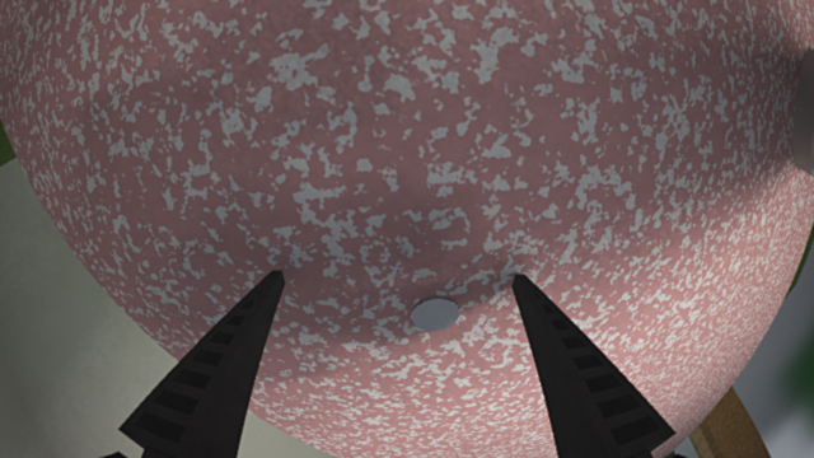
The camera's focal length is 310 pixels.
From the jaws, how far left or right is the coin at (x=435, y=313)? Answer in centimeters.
Right by 1.4 cm

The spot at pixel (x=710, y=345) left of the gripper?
No

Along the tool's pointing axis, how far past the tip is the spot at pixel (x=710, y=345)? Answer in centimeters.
0.5 cm

